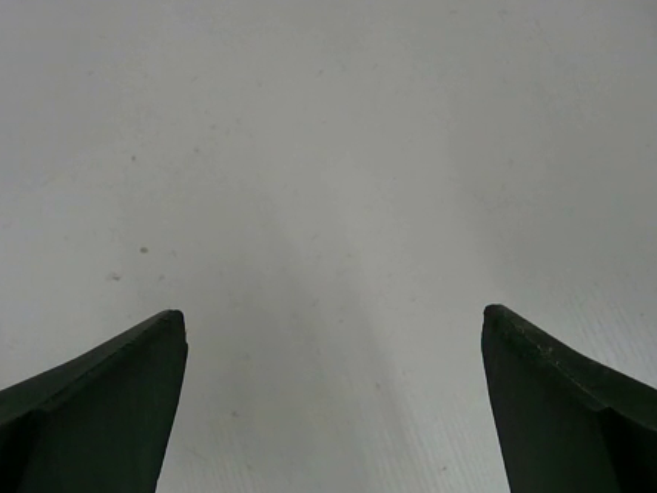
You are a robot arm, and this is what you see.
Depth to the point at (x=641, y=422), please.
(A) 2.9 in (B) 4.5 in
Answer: (A)
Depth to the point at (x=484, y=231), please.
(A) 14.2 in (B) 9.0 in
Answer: (A)
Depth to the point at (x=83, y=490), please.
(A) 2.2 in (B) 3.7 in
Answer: (B)
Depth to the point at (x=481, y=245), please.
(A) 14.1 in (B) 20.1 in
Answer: (A)
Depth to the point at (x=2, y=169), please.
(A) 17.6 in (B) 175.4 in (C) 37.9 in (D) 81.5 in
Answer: (A)
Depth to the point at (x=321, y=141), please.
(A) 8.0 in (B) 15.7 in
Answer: (B)
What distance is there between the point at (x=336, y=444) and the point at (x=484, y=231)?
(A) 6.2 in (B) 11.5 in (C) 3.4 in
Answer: (A)
